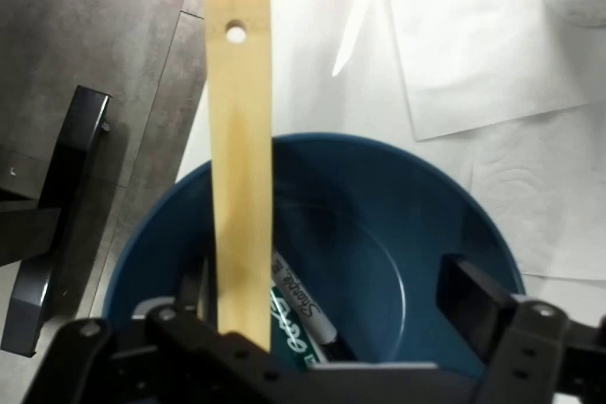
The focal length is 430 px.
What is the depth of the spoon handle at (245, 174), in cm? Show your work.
Physical size ≈ 2.2 cm
Endpoints: (211, 176), (272, 174)
Apparent size = √((272 - 211)² + (176 - 174)²) = 61 px
Depth = focal length · physical size / apparent size = 430 · 2.2 / 61 = 15.5 cm
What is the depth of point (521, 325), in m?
0.106
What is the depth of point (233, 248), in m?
0.160
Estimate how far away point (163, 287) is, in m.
0.199
